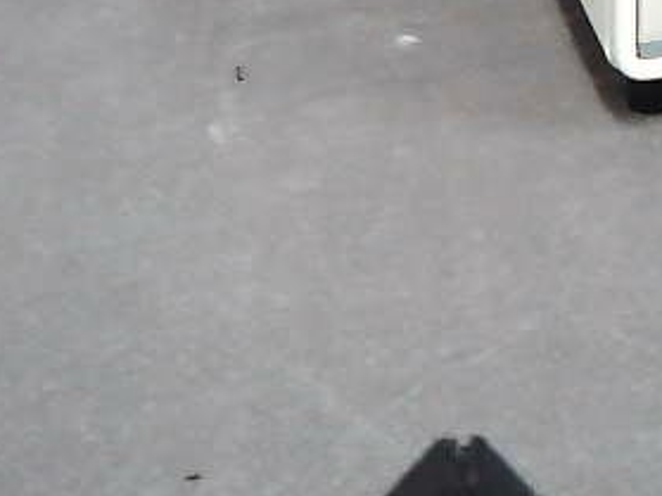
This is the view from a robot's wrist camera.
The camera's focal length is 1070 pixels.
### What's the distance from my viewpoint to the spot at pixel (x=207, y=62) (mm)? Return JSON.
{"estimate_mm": 496}

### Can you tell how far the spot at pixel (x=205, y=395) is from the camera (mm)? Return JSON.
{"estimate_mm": 314}

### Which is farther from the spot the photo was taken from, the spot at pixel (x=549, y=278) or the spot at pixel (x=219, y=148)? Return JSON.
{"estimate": "spot at pixel (x=219, y=148)"}

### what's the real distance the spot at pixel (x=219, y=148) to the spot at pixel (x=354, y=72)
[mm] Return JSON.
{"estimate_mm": 76}

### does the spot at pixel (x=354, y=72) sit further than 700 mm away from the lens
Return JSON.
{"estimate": false}

